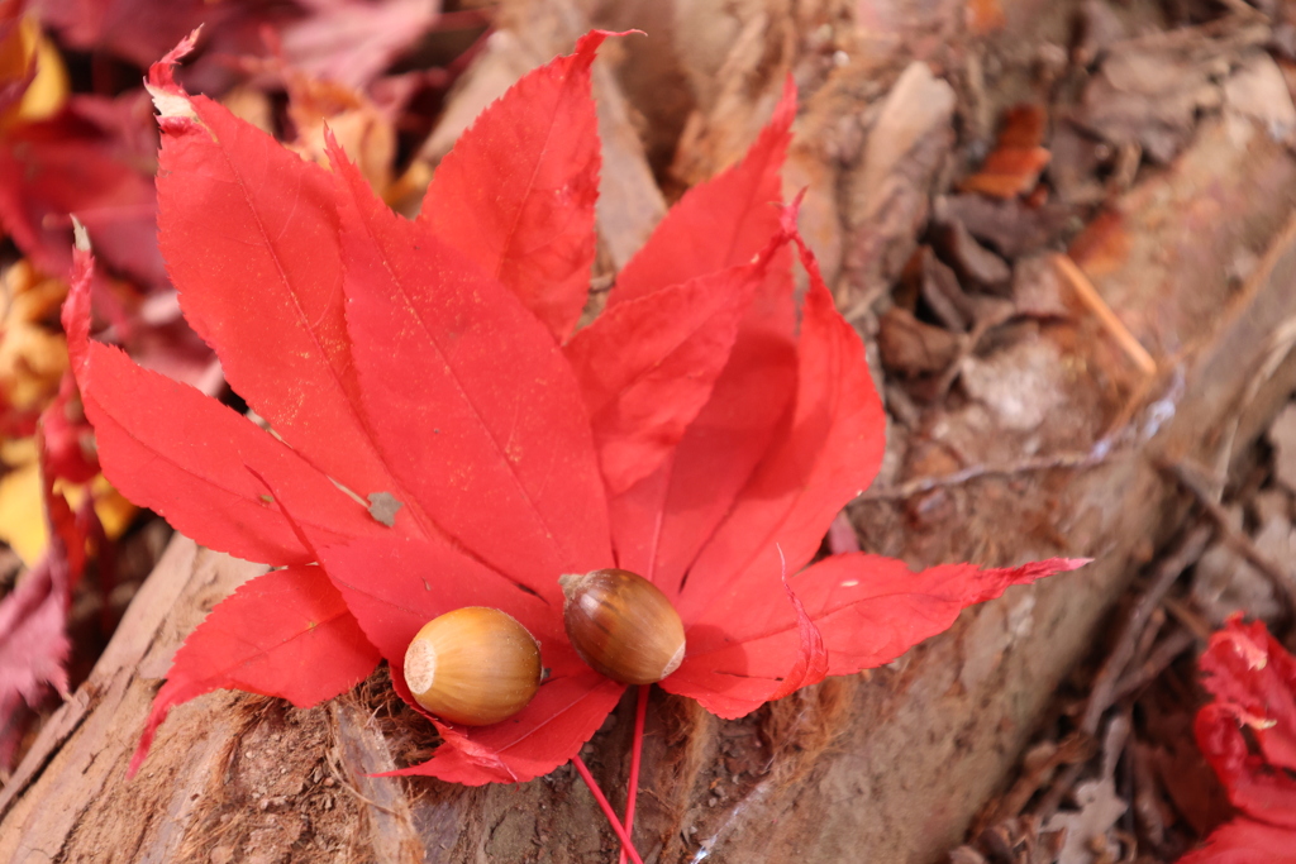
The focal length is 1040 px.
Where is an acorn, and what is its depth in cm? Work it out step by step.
Pixel: (473, 666)
Edge pixels: (405, 666), (539, 666)
Apparent size = 539 - 405 = 134 px
True size ≈ 1.7 cm
Depth = focal length × true size / apparent size = 1040 × 1.7 / 134 = 13.2 cm
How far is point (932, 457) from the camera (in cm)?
18.9
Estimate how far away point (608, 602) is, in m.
0.136
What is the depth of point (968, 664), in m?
0.179
